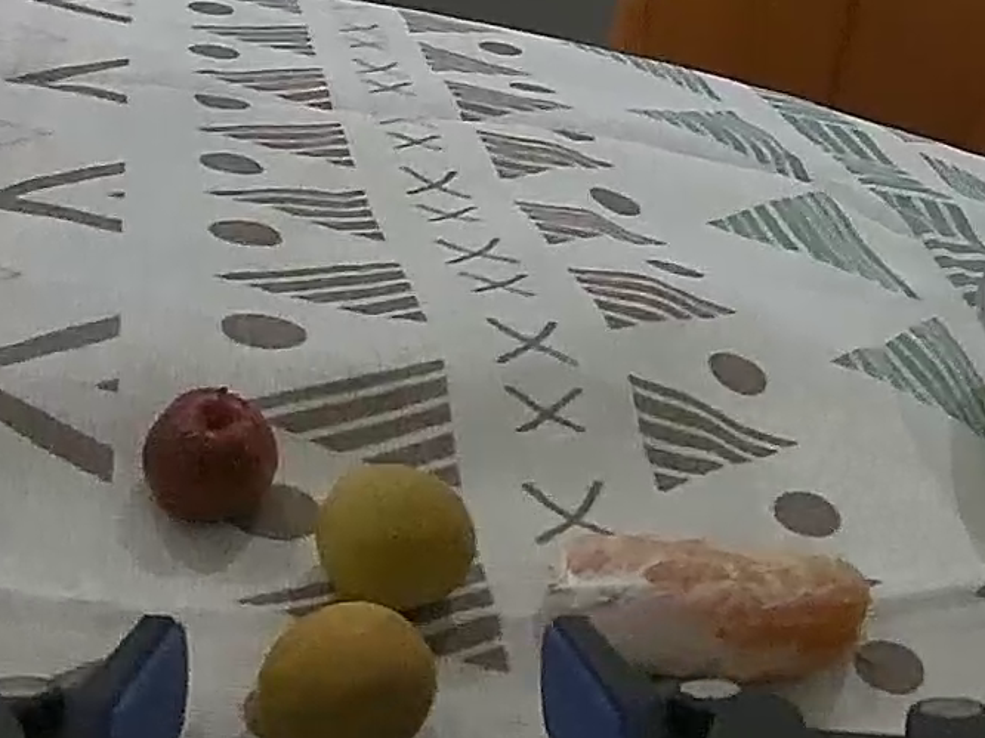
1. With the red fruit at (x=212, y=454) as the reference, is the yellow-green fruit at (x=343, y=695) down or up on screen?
down
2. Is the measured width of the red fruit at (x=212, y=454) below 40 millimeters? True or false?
true
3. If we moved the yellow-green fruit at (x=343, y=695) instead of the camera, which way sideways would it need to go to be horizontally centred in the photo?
right
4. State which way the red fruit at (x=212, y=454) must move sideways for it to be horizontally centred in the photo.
right
